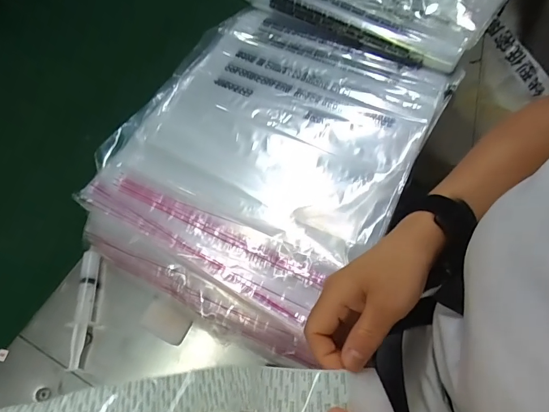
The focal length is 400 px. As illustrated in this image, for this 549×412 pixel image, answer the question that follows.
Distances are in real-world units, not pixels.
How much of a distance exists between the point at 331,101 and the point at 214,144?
143 mm

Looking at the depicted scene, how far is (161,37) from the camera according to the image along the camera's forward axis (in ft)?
2.734

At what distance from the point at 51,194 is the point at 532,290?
1.799ft

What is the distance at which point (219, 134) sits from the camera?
0.456 m

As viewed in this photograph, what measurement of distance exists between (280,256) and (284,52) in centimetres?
26.3

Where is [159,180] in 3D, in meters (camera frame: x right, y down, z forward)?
(-0.123, -0.028, 0.435)

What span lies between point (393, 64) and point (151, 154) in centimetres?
30.6

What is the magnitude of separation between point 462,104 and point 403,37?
0.440m

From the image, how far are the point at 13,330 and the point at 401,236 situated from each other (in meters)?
0.518

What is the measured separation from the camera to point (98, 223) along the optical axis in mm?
428

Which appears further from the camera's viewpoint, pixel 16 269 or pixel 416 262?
pixel 16 269

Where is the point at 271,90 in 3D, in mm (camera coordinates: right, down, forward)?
(-4, -134, 470)

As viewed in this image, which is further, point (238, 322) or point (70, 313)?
point (70, 313)

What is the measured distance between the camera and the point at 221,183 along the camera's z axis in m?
0.431

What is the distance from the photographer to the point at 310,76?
1.569 ft

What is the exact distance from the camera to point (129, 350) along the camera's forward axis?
0.399 meters

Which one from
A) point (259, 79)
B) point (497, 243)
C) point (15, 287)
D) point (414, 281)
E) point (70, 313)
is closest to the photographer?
point (497, 243)

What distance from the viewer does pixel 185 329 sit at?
1.346ft

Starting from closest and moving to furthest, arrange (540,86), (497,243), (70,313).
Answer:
(497,243) < (70,313) < (540,86)

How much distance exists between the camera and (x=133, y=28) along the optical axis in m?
0.833

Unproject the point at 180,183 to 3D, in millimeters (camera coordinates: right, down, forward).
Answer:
(-100, -24, 430)

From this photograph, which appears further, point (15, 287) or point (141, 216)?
point (15, 287)

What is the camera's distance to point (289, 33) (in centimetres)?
52.3
